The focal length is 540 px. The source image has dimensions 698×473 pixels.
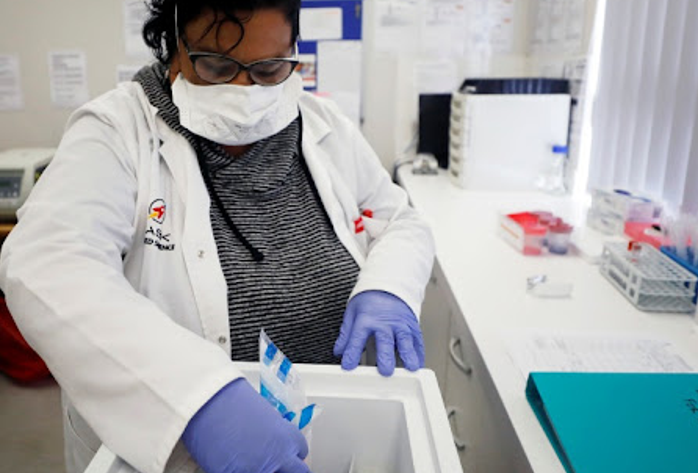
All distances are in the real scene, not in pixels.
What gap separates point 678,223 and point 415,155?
1506 millimetres

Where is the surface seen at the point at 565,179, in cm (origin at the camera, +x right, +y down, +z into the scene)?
(86, -24, 228)

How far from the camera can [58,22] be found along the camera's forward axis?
8.63 ft

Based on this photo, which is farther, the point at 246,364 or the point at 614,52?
the point at 614,52

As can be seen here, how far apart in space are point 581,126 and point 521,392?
154cm

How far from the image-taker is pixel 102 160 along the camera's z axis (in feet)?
2.68

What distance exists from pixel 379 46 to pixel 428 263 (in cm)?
192

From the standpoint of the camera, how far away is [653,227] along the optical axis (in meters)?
1.54

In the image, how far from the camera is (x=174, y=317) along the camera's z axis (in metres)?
0.87

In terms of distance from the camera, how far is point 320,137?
1.08m

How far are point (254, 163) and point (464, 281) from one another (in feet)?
2.05

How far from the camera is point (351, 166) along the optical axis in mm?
1135

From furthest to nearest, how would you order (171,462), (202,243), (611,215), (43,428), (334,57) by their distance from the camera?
1. (334,57)
2. (43,428)
3. (611,215)
4. (202,243)
5. (171,462)

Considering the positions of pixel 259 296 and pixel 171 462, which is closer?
pixel 171 462

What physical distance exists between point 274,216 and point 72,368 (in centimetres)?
44

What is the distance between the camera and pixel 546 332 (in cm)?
108

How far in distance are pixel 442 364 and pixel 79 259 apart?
117cm

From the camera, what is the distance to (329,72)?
106 inches

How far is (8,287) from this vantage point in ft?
2.29

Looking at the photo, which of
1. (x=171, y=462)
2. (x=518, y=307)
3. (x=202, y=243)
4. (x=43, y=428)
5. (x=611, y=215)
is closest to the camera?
(x=171, y=462)

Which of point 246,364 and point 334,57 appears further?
point 334,57

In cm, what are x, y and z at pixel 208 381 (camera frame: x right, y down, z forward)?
(-16, 16, 61)

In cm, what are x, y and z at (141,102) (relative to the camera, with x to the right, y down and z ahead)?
(-37, -24, 92)
